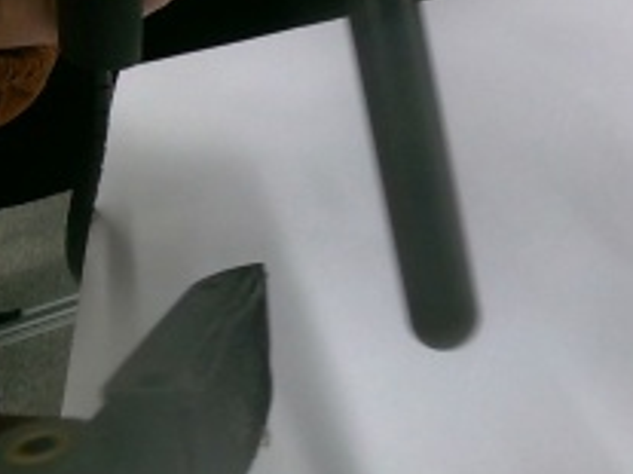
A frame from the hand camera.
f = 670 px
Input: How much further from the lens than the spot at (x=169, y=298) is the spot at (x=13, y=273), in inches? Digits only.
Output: 49
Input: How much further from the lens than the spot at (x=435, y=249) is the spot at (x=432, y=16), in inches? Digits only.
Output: 14
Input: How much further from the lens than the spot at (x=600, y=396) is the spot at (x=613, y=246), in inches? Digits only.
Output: 2
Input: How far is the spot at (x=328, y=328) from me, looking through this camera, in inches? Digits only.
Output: 10
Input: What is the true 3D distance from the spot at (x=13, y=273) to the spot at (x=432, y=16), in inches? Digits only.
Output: 52
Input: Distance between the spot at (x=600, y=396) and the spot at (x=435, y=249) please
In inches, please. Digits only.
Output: 5
